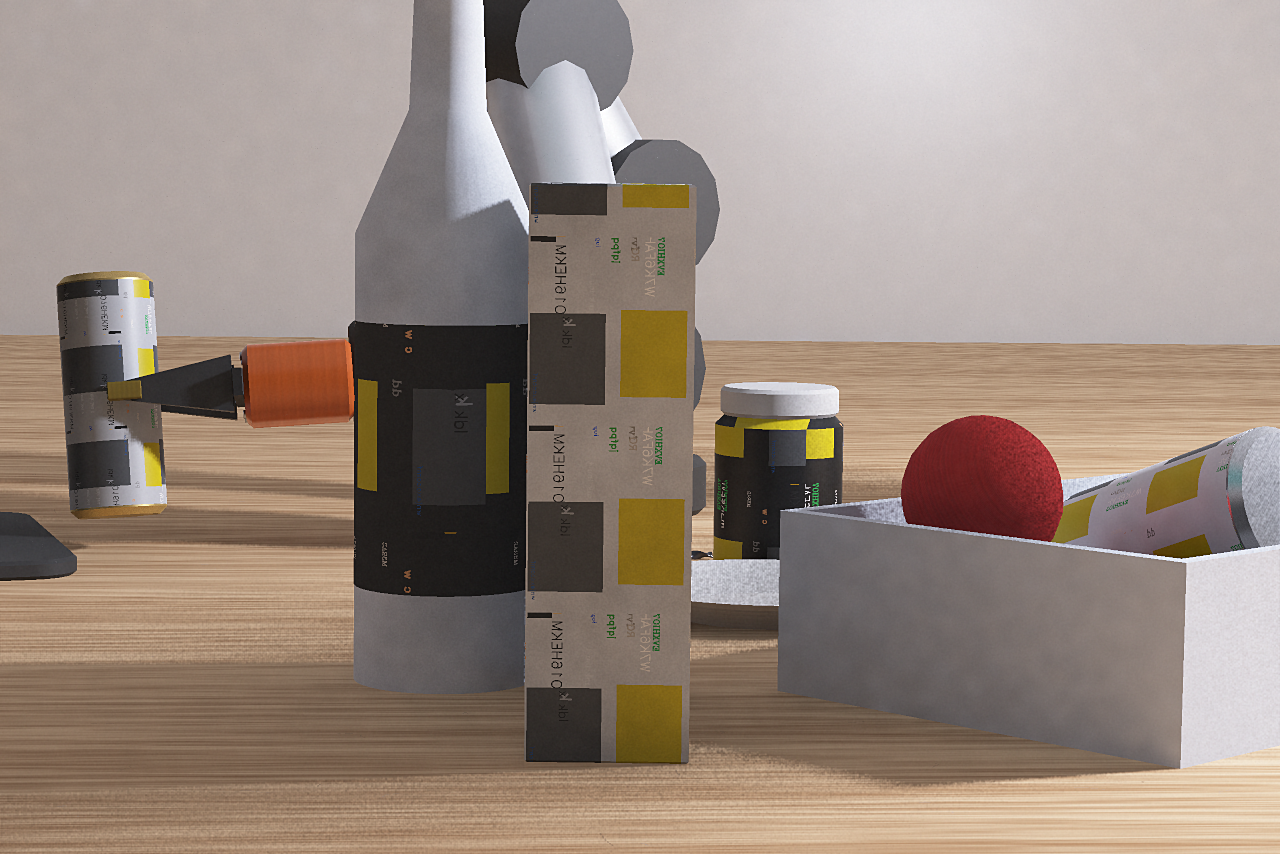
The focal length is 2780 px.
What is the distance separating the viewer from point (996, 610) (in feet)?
3.48

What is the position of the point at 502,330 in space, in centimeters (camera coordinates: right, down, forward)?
(-5.6, -3.9, 112.5)

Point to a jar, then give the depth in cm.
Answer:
(772, 462), 143.6 cm

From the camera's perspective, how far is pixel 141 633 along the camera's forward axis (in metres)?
1.27

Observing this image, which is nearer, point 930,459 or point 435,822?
point 435,822

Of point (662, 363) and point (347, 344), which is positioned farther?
point (347, 344)

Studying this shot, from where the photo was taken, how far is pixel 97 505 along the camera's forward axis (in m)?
1.51

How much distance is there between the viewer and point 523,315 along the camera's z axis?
1134mm

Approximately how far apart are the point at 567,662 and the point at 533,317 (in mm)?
124

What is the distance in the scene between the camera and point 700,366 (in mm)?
1563

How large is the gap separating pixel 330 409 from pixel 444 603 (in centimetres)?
41.3

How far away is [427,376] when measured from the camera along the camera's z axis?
111.8 cm

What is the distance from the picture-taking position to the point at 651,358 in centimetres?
98.7

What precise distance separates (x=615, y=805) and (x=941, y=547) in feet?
0.68

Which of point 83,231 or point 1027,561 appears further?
point 83,231

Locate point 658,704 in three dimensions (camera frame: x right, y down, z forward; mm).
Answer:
(7, 100, 998)

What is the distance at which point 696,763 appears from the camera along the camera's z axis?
1002 mm

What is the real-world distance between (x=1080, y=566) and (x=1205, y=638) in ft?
0.18
